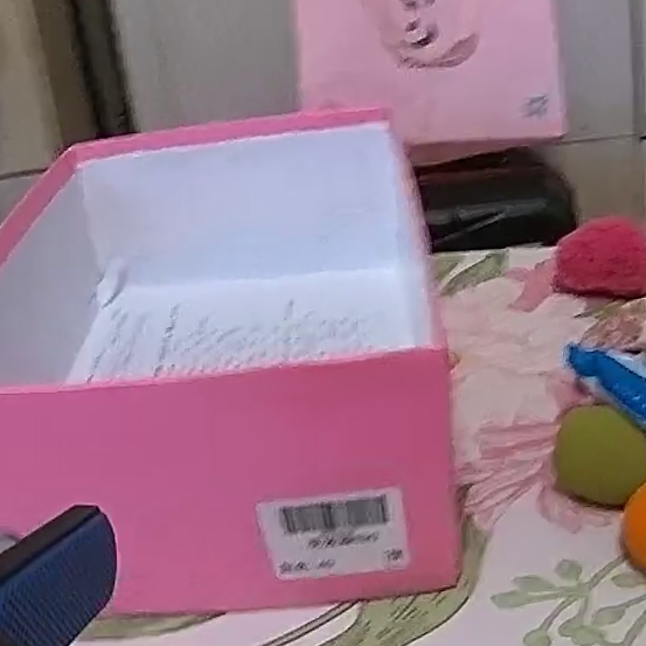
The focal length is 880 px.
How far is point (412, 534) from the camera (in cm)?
30.6
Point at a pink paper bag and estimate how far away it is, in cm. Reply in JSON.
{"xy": [443, 35], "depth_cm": 102.1}
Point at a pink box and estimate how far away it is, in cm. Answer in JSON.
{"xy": [196, 335], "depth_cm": 51.5}
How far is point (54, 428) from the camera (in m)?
0.276
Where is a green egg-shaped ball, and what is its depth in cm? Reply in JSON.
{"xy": [605, 457], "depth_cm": 34.4}
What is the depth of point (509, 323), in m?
0.500
